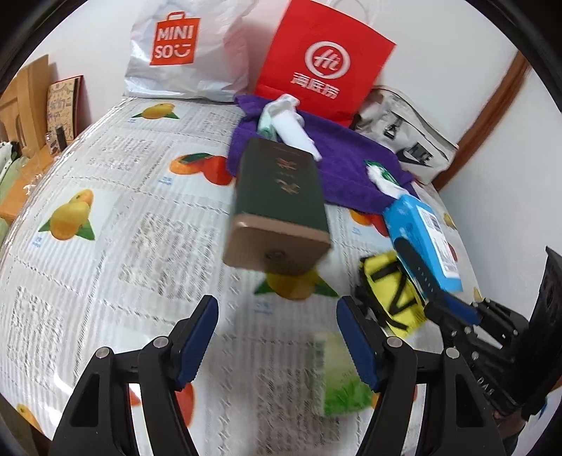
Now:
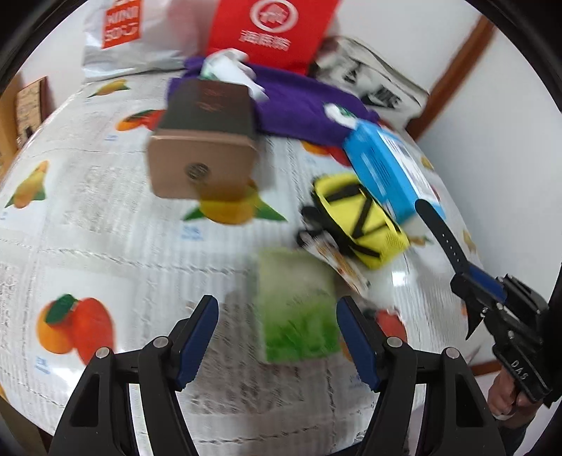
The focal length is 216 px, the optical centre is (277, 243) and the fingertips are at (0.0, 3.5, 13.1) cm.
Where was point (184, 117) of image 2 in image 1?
[268, 200]
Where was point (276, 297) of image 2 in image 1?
[336, 369]
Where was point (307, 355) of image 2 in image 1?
[350, 409]
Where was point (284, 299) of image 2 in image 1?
[342, 371]
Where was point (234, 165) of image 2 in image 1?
[310, 255]
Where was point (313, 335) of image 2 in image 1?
[356, 395]
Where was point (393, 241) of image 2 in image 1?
[419, 314]
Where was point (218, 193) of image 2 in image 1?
[285, 270]
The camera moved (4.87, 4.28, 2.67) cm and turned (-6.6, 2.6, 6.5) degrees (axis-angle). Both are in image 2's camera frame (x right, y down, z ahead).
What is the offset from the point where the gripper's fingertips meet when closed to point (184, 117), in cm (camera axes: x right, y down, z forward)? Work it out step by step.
Same point in image 1: (268, 200)
Lens distortion: too large to triangulate
Depth by eye ≈ 12.8 cm
Right of the camera ≈ -6.8 cm
Down from the camera ≈ -9.2 cm
From the fingertips = (right, down, depth) - fingertips = (-6.8, -9.2, 12.8) - (0.0, 3.5, 13.1) = (-6.8, -12.7, -0.3) cm
Between the fingers? no
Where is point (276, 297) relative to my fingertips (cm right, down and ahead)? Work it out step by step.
Same point in image 1: (336, 369)
Lens distortion: too large to triangulate
Depth by eye ≈ 12.5 cm
Right of the camera = (x - centre x) · depth / focal length = (276 - 277) · 12.5 / 216 = -0.1 cm
Down from the camera = (y - centre y) · depth / focal length = (297 - 243) · 12.5 / 216 = 3.1 cm
From the fingertips = (right, down, depth) - fingertips = (-0.1, 3.1, 12.5) - (0.0, 3.5, 13.1) = (-0.1, -0.4, -0.6) cm
Between the fingers? yes
